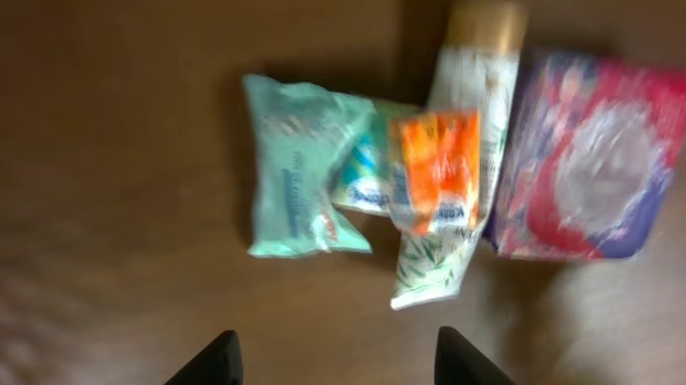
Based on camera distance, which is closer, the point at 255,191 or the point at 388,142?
the point at 388,142

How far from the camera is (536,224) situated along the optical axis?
27.3 centimetres

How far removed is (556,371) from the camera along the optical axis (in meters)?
0.384

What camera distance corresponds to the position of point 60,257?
29.0 centimetres

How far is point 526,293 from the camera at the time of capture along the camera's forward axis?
1.166ft

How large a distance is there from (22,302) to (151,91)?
0.595 feet

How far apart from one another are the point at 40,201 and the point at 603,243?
38.6 centimetres

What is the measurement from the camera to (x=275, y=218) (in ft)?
0.884

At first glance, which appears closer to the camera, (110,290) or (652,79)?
(652,79)

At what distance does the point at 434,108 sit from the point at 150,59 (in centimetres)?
18.5

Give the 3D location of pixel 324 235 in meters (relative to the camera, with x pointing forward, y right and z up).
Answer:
(0.272, -0.012, -0.029)

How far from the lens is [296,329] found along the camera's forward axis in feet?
1.089

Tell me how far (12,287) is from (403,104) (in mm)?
307

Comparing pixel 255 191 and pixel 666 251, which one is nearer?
pixel 255 191

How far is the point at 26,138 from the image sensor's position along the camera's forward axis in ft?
0.876

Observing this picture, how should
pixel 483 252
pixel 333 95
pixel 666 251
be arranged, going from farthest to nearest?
pixel 666 251 → pixel 483 252 → pixel 333 95

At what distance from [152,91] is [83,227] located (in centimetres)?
10.8

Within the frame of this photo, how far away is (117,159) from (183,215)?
57 millimetres

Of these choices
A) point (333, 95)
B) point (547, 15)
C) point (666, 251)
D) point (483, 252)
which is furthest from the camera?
point (666, 251)

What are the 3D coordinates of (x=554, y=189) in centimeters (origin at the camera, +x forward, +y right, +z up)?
(26.8, 13.7, 0.2)

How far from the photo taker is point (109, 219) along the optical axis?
288 mm

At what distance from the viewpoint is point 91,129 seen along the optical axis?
0.890ft

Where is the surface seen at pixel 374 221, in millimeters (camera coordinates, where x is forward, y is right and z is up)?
(317, 24, -23)
